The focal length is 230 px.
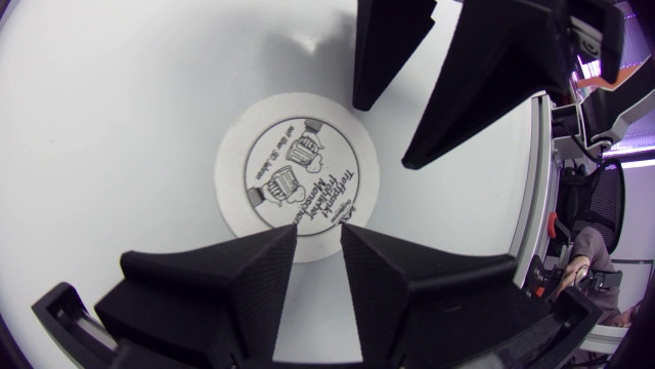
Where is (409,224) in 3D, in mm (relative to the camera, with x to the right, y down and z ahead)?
(69, 43, 158)

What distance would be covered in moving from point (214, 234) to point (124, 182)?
0.065 meters

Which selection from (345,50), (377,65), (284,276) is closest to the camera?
(284,276)

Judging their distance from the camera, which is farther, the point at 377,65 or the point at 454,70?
the point at 377,65

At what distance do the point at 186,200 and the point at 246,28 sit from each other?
0.116m

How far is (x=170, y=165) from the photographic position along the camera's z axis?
114 mm

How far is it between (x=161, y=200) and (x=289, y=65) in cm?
11.4

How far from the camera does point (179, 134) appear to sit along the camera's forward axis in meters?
0.117

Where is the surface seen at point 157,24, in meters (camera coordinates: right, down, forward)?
(-0.113, -0.101, 0.112)

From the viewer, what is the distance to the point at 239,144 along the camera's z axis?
0.127m

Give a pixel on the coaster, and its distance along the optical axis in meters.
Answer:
[297,163], 0.136 meters

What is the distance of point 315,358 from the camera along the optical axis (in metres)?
0.129

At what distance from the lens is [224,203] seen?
0.122 meters

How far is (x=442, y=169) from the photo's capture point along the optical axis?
0.561 feet

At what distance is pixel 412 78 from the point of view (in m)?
0.169

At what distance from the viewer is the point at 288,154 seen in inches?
5.31

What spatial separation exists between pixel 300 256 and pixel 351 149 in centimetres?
7.4

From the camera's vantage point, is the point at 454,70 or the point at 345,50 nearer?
the point at 454,70
